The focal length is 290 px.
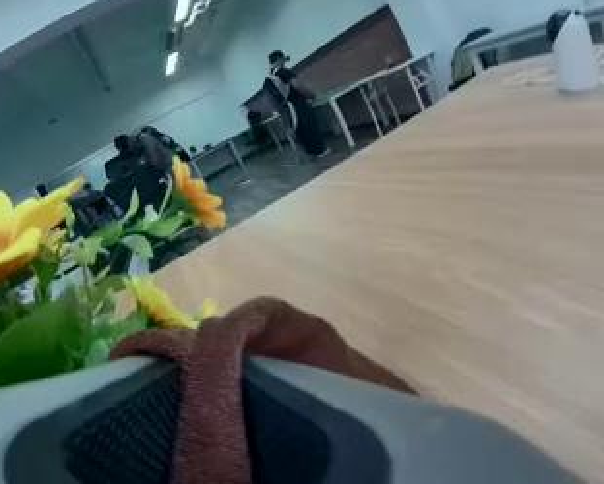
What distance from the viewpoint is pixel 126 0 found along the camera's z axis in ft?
4.605

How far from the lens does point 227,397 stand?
8.4cm

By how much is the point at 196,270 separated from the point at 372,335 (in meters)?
0.269

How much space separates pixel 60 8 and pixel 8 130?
4424 mm

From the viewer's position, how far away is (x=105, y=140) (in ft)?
14.292

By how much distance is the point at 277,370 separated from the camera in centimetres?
9.0

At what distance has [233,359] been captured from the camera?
87mm

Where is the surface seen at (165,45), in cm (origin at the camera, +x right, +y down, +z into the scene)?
(-227.9, -359.3, 418.0)

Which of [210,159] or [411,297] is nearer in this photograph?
[411,297]

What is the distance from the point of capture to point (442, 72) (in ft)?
8.862

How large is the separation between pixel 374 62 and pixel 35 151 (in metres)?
5.827

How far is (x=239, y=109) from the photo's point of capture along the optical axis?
207.26 inches

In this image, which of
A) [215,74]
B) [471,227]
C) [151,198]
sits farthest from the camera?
[215,74]

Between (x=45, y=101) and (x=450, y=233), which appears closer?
(x=450, y=233)

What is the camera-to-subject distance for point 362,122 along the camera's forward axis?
414.2cm

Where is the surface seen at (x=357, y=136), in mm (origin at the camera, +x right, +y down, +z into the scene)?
(800, -1419, 3984)

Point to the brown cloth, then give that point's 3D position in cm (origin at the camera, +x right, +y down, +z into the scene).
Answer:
(200, 455), at (-2.8, 7.0, 8.1)

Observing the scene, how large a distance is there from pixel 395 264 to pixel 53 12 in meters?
2.326
